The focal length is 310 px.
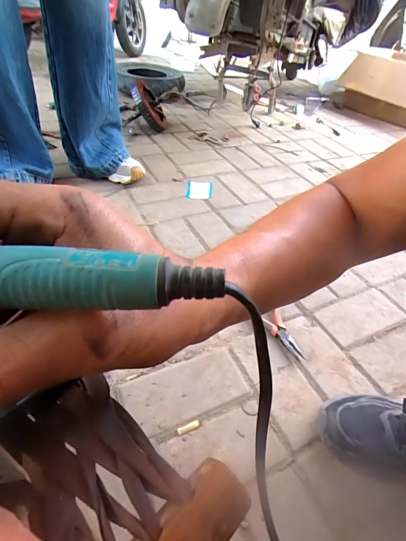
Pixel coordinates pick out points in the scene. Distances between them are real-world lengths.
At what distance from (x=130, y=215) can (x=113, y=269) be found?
79.1 cm

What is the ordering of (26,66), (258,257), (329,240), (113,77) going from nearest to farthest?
(258,257) < (329,240) < (26,66) < (113,77)

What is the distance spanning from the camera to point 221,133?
131.7 centimetres

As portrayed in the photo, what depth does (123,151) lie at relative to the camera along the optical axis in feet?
3.02

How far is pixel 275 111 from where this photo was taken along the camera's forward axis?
5.322ft

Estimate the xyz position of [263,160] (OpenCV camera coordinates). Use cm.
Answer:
(23.2, -42.1, 116.6)

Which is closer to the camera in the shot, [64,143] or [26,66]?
[26,66]

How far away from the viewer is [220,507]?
0.14m

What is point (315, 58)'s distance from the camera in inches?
67.06

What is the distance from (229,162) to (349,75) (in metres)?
0.86

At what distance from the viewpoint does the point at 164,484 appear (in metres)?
0.15

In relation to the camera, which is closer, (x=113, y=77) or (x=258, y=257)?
(x=258, y=257)

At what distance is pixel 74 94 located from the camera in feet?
2.44

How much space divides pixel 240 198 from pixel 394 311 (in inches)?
20.29

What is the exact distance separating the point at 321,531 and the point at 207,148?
115.4 cm

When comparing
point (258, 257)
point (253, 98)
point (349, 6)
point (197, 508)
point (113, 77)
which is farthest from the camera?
point (349, 6)

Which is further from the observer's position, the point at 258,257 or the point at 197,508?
the point at 258,257

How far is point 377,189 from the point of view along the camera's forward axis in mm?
254

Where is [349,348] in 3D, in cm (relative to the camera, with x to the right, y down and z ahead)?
(27.5, 14.6, 57.5)

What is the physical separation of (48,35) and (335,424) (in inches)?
36.98

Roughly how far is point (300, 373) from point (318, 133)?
1269 millimetres

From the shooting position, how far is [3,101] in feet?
2.12

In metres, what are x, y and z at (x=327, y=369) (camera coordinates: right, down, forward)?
(0.218, 0.173, 0.533)
